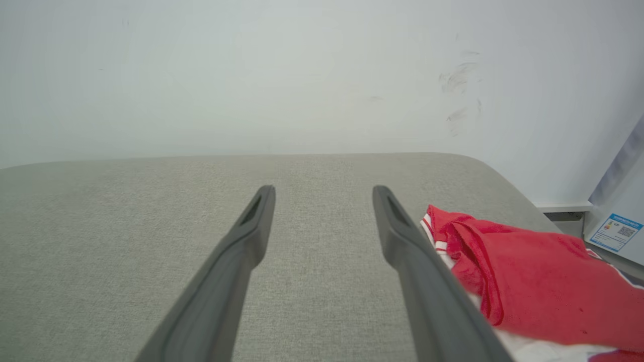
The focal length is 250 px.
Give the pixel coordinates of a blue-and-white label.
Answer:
(611, 232)

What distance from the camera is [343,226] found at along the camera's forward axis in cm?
30.3

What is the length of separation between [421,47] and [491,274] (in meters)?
0.49

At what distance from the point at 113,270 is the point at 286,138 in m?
0.46

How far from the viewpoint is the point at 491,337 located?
0.177 feet

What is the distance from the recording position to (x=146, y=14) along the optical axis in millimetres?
501

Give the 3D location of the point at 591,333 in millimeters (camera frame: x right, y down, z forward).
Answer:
(212, 122, 179)

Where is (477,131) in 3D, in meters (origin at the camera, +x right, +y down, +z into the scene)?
(0.394, -0.119, 0.618)

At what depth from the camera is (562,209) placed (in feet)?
2.41

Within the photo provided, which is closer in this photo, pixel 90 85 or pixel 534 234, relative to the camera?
pixel 534 234

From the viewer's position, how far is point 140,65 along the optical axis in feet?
1.82

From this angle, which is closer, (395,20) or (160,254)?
(160,254)

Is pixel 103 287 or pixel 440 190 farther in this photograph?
pixel 440 190

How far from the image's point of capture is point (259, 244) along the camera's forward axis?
84mm

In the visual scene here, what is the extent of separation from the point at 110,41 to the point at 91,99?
16.7cm

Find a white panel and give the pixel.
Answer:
(635, 196)

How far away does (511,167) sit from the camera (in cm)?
67.0

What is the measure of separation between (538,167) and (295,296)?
0.78 meters

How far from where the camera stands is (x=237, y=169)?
0.43 m
